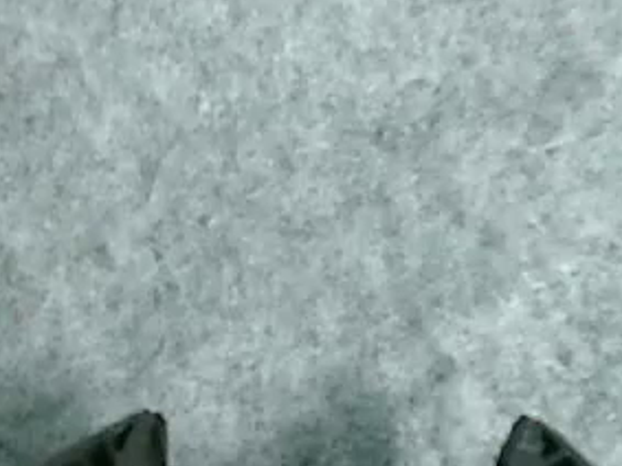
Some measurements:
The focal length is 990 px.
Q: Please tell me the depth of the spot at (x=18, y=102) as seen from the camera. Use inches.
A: about 6.6 in
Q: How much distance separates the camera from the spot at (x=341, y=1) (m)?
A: about 0.171 m
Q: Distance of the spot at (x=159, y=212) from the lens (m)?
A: about 0.161 m
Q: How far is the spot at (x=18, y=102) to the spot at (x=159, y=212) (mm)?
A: about 32 mm
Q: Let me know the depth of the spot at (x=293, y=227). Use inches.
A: about 6.3 in
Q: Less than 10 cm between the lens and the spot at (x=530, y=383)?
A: no
